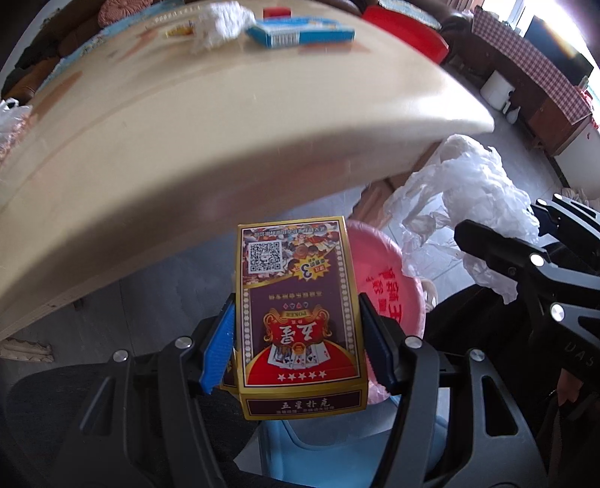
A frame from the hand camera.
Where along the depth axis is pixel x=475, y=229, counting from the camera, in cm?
8.4 cm

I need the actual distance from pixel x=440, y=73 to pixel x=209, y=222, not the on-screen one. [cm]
32.0 cm

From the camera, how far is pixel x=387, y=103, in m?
0.143 m

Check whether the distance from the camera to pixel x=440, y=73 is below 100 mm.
no

